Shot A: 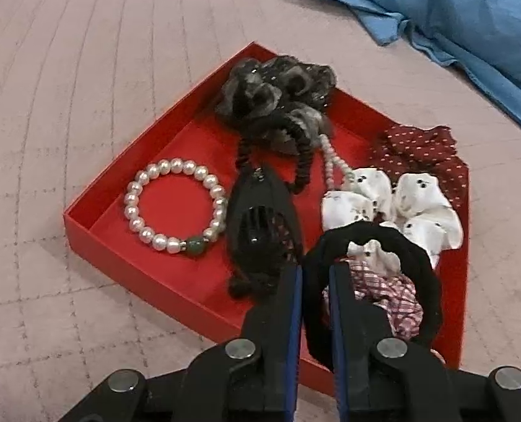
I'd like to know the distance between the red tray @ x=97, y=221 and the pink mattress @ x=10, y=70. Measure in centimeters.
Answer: 18.6
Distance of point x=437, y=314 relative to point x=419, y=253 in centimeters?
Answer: 2.3
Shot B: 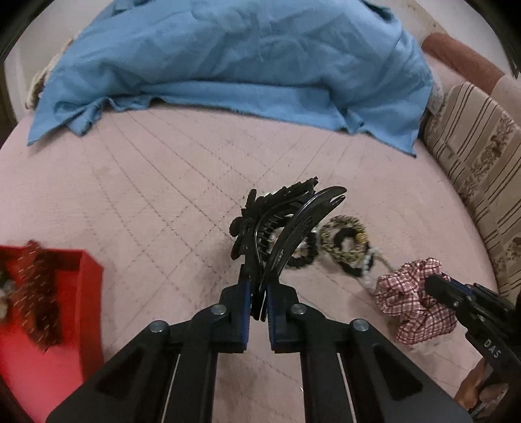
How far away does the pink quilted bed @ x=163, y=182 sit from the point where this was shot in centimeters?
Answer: 20.2
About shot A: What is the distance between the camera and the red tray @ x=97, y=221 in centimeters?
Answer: 21.7
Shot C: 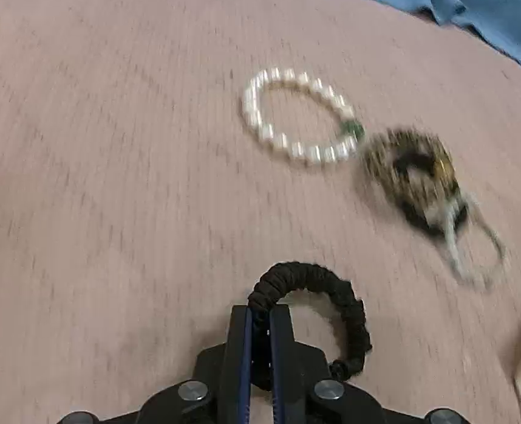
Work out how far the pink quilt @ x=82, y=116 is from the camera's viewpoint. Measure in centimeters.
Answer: 16.9
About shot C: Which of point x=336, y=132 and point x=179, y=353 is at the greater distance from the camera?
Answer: point x=336, y=132
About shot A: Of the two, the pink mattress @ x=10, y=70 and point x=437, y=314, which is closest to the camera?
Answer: point x=437, y=314
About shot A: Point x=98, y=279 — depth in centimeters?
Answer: 20.3
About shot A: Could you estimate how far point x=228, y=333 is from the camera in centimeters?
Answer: 18.5
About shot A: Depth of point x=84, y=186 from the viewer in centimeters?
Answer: 23.3
